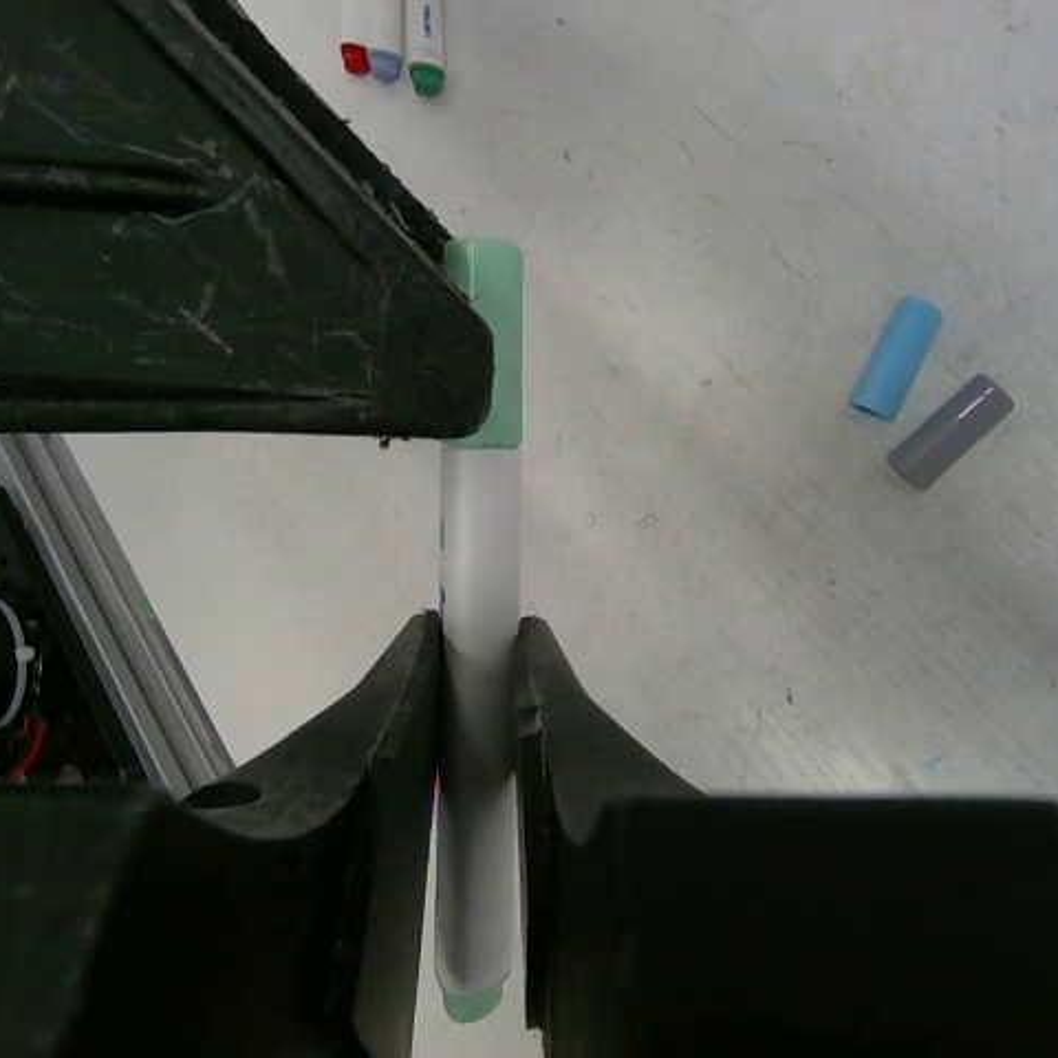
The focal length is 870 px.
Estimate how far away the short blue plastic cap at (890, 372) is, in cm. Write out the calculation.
True span ≈ 3.1 cm
Edges: (870, 412), (927, 300)
Span in pixels = √((927 − 870)² + (412 − 300)²) = 126 px
Distance from the camera = focal length × true span ÷ span in pixels = 870 × 3.1 ÷ 126 = 21.4 cm
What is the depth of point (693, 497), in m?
0.260
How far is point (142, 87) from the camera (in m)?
0.083
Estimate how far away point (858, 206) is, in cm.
23.7
